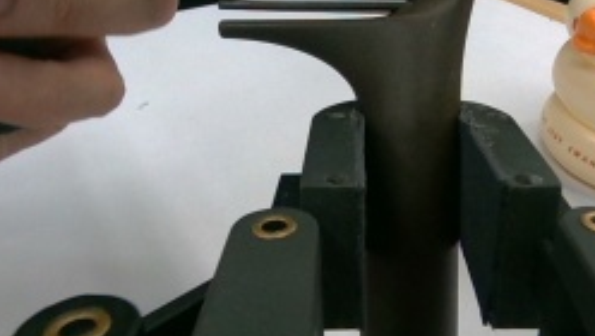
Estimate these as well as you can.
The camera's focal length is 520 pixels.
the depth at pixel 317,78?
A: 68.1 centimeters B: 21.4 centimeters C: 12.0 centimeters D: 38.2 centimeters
D: 38.2 centimeters
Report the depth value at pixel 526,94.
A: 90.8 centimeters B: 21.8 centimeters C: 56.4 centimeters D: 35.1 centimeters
D: 35.1 centimeters
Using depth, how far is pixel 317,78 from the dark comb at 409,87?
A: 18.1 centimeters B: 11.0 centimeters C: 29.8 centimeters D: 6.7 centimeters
C: 29.8 centimeters
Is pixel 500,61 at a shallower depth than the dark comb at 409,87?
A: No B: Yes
A: No
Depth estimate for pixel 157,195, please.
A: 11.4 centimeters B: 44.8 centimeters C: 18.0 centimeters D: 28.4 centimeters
D: 28.4 centimeters
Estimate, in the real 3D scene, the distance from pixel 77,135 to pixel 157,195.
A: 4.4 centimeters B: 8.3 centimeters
B: 8.3 centimeters
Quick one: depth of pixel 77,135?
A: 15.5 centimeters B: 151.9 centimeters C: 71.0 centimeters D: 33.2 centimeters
D: 33.2 centimeters
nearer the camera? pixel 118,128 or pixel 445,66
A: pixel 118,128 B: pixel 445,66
B: pixel 445,66
